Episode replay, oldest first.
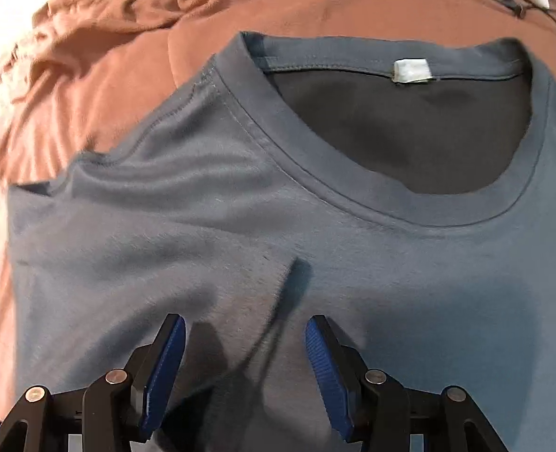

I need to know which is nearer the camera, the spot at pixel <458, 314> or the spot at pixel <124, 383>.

the spot at pixel <124, 383>

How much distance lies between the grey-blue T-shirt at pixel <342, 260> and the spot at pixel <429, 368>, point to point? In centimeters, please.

approx. 6.3 cm

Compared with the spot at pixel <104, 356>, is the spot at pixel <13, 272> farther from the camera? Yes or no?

yes

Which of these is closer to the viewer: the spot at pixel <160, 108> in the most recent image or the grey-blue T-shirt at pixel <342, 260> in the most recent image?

the grey-blue T-shirt at pixel <342, 260> in the most recent image

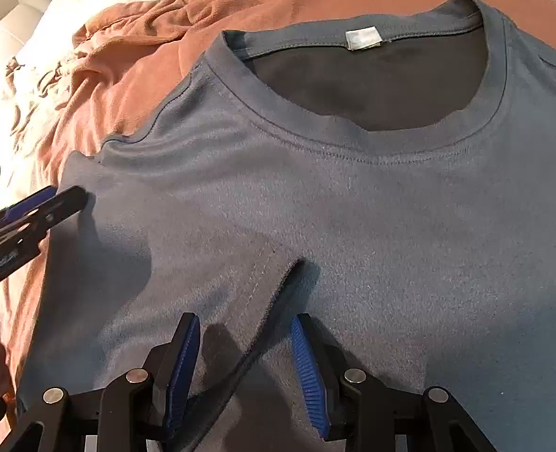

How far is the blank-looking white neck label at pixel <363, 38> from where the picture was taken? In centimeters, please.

approx. 15.5 cm

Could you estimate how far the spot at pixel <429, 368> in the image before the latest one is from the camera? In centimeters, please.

approx. 10.9 cm

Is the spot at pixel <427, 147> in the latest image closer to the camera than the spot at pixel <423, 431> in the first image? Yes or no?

no

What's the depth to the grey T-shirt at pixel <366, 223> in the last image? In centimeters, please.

approx. 12.0 cm

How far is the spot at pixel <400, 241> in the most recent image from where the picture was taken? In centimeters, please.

approx. 11.3 cm

